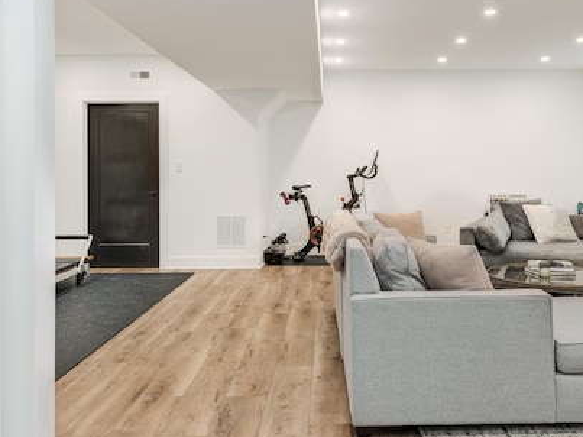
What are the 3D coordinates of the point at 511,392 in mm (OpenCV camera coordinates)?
(976, 770, 2262)

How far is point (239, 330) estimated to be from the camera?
4.11m

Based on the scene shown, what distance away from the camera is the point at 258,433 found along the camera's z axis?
2469mm

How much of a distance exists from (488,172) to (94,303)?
5.37 m

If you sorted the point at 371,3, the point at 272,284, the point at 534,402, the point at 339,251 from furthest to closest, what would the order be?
the point at 272,284 > the point at 371,3 > the point at 339,251 > the point at 534,402

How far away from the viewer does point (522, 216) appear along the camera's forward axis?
217 inches

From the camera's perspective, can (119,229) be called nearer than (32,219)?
No

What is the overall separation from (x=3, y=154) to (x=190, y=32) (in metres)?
2.63

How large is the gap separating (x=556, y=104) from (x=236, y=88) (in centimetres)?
461

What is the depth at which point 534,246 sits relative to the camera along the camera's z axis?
198 inches

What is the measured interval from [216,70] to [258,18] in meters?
1.96

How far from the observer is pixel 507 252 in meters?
5.06

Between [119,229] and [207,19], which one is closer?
[207,19]

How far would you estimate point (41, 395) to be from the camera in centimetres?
171

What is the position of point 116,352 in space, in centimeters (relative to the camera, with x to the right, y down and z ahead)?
(-116, 89, 371)

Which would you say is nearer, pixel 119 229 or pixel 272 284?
pixel 272 284

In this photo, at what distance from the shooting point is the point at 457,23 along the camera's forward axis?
16.3 ft

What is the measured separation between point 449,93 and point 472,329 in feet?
19.0

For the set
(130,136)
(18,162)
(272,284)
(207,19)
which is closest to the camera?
(18,162)

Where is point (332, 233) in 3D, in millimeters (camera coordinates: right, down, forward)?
(244, 85, 3037)

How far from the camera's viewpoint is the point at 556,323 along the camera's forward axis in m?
2.50

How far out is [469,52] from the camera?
6179 millimetres

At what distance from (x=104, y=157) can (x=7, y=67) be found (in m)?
5.75
